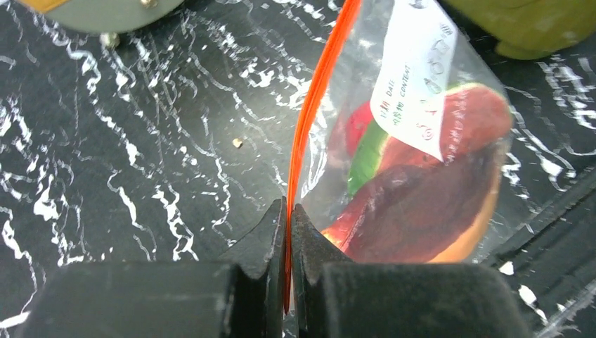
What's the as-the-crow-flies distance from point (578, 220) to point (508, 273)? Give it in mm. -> about 94 mm
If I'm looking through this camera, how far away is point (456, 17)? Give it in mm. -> about 381 mm
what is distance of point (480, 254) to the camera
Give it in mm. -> about 310 mm
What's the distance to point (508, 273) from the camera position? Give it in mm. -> about 305 mm
